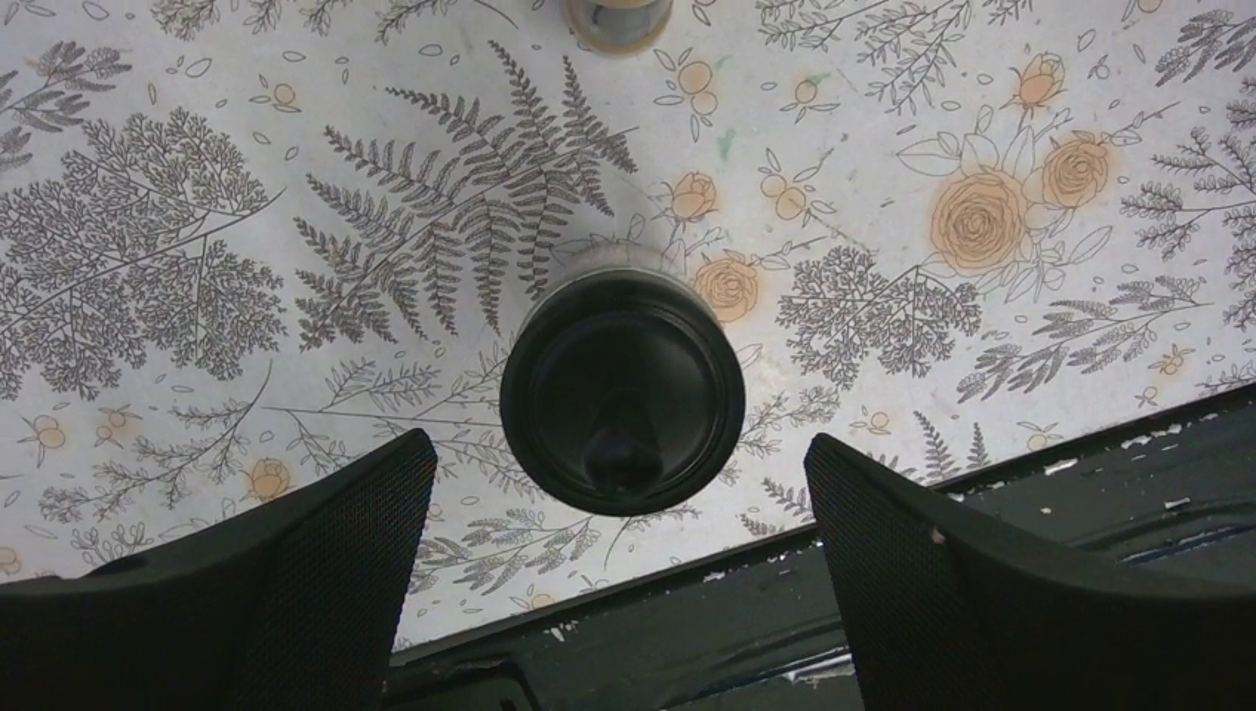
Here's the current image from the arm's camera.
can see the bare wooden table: False
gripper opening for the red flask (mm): Not in this picture
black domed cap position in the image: column 622, row 391
